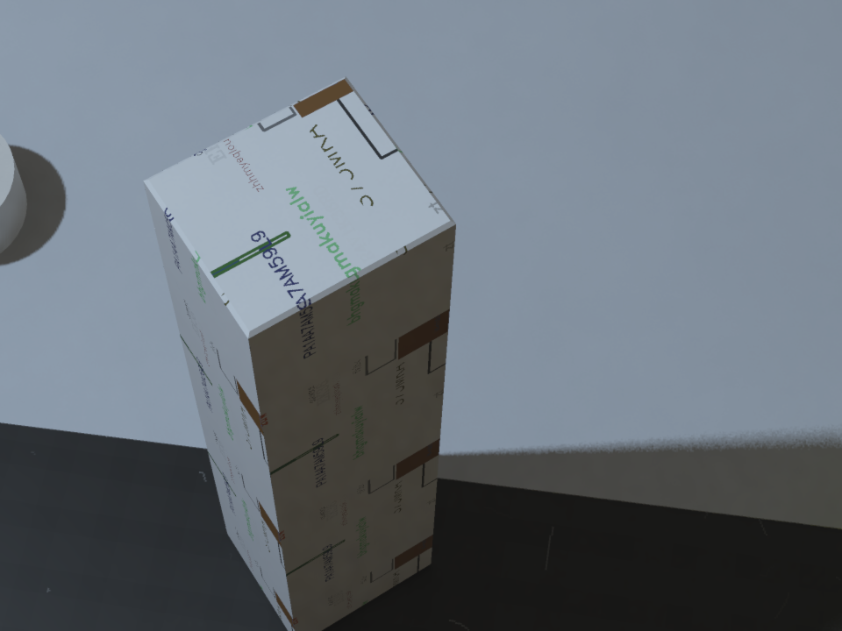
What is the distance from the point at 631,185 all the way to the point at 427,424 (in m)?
0.18

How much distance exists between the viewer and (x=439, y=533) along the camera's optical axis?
49.5 centimetres

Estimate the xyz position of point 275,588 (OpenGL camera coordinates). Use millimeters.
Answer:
(-38, -72, -455)

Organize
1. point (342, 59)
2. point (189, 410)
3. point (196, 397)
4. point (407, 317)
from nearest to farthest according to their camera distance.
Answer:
1. point (407, 317)
2. point (196, 397)
3. point (189, 410)
4. point (342, 59)

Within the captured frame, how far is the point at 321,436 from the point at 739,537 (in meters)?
0.18

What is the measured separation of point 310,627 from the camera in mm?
471

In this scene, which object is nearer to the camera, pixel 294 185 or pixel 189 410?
pixel 294 185

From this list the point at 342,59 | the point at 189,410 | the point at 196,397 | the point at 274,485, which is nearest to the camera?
the point at 274,485

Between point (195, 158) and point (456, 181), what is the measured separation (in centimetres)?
23.3

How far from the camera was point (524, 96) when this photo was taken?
22.16 inches

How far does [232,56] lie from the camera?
568 mm

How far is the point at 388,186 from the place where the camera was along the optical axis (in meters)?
0.32

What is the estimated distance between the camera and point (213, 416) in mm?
395

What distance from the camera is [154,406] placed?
0.51 metres

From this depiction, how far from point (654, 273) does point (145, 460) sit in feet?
0.54

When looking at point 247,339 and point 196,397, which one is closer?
point 247,339

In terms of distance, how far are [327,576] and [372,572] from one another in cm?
2.3

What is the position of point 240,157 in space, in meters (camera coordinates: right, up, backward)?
(-0.034, 0.030, -0.322)

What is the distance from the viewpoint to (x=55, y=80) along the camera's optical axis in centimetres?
56.2

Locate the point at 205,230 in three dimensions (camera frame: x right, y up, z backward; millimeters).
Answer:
(-39, 16, -314)

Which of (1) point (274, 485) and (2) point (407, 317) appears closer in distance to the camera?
(2) point (407, 317)

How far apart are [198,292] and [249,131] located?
0.03 m

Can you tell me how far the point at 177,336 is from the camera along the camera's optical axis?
20.51 inches
